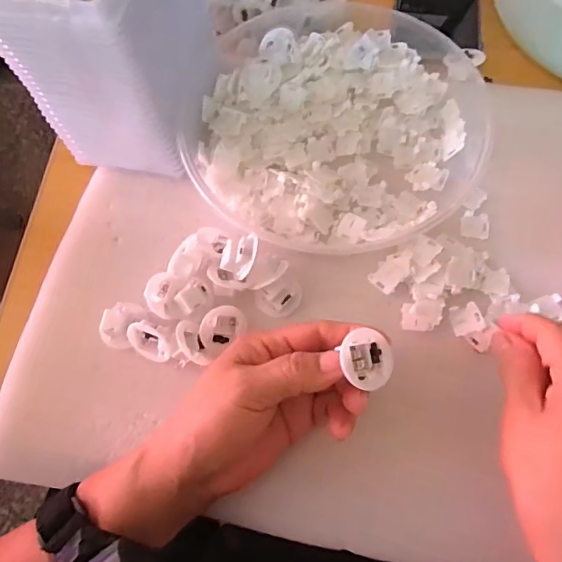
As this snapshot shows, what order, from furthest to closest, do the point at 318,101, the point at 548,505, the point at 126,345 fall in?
the point at 318,101, the point at 126,345, the point at 548,505

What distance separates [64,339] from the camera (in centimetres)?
33.5

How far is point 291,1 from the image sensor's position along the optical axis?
427 millimetres

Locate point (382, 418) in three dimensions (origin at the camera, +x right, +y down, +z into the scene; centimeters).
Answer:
(6.7, 9.0, 32.2)

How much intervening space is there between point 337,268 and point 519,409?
151mm

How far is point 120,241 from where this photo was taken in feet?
1.227

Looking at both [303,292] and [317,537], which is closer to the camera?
[317,537]

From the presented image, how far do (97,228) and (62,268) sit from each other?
0.041 metres

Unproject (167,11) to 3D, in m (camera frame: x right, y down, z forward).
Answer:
(-0.077, -0.183, 0.333)

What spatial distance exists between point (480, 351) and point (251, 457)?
16.4 centimetres

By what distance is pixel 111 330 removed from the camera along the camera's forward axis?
1.064 feet

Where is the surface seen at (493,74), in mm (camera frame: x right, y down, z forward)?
(189, -183, 440)

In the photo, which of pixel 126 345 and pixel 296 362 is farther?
pixel 126 345

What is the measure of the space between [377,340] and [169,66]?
0.783ft

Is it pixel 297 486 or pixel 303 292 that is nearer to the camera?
pixel 297 486

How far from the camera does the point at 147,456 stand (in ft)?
0.885

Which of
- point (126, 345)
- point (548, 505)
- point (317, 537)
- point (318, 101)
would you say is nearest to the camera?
point (548, 505)

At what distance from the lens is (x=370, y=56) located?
0.404 metres

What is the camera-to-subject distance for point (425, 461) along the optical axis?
312mm

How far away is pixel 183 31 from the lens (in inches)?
13.97

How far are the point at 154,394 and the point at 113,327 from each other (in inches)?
2.06

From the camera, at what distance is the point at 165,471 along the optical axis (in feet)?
0.865

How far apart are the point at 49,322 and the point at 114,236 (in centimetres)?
8.0
